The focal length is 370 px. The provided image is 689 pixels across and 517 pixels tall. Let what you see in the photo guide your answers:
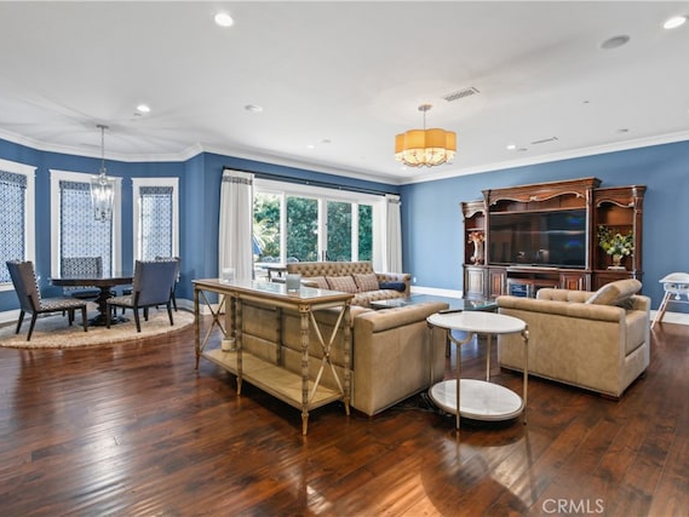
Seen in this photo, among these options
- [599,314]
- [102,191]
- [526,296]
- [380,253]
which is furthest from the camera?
[380,253]

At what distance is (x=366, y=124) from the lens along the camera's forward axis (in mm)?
5122

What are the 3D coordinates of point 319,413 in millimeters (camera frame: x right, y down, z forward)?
(-180, 1114, 2660)

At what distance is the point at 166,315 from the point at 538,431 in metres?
5.67

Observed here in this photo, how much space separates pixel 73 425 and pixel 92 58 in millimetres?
3070

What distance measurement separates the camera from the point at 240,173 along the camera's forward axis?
6555 millimetres

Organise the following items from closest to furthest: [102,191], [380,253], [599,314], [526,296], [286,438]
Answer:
1. [286,438]
2. [599,314]
3. [102,191]
4. [526,296]
5. [380,253]

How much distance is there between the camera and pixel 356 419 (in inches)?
101

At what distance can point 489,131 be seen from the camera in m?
5.35

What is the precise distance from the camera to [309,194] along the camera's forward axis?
7852 mm

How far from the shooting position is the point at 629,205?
18.7ft

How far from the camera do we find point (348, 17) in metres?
2.70

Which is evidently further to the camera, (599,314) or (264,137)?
(264,137)

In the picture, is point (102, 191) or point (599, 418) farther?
point (102, 191)

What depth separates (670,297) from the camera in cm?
548

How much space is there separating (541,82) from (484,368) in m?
2.98

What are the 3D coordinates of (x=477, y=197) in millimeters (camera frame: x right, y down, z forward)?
(2893, -1311, 7903)

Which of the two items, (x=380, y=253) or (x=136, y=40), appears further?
(x=380, y=253)

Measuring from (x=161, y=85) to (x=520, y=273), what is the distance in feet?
20.6

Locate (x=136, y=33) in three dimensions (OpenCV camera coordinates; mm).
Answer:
(-1648, -1787, 2983)

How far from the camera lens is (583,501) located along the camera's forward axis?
170cm

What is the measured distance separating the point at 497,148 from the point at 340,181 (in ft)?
11.1

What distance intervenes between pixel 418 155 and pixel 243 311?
2.46 meters
